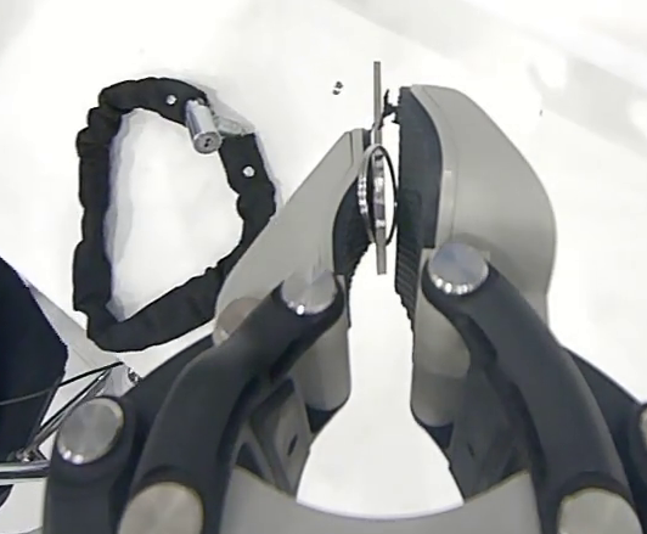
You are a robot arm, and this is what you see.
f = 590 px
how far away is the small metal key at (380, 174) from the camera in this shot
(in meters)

Approximately 0.108m.

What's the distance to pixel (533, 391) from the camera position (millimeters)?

Close to 74mm.

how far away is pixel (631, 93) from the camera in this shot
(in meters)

The depth is 0.299m.

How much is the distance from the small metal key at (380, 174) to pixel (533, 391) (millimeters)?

They're about 50mm apart.

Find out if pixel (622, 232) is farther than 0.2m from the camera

Yes

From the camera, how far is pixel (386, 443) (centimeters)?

43.4cm from the camera.

